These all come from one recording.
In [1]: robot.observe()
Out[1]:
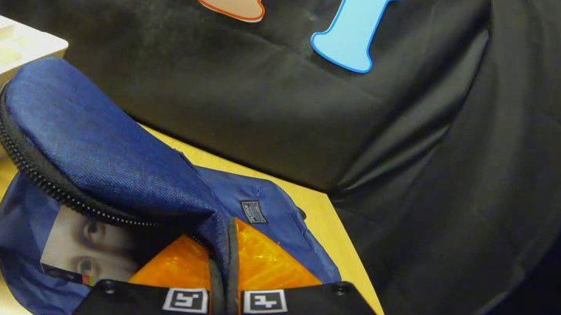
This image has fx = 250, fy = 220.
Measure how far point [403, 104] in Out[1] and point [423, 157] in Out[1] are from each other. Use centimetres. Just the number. 22
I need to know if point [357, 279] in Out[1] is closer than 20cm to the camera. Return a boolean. false
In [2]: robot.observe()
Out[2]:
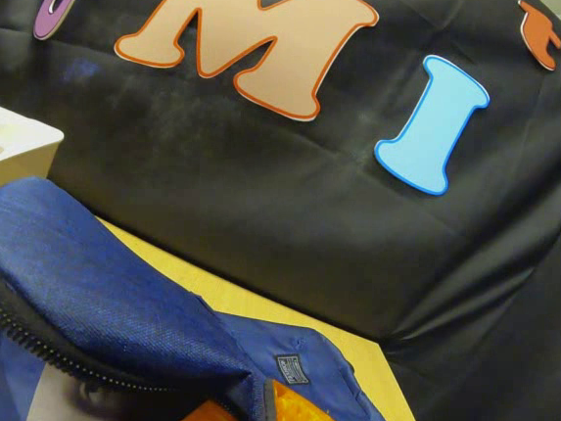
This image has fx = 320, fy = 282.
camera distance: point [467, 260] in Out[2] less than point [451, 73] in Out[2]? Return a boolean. false
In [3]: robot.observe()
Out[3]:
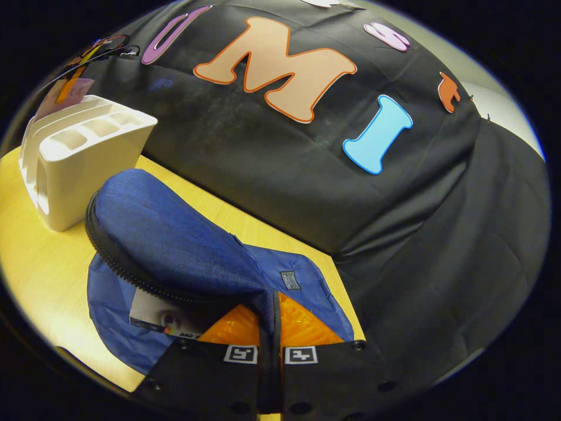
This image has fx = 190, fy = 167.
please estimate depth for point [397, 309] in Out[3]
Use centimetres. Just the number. 57
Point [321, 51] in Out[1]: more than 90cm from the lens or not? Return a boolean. false
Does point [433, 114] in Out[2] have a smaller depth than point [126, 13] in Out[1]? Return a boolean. false
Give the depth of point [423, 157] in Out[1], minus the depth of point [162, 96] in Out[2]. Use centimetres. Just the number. 22
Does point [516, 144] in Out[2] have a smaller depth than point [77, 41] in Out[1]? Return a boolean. false
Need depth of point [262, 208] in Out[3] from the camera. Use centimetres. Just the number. 58
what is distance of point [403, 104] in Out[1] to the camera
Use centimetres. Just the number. 60
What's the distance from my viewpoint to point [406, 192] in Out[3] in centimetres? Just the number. 58
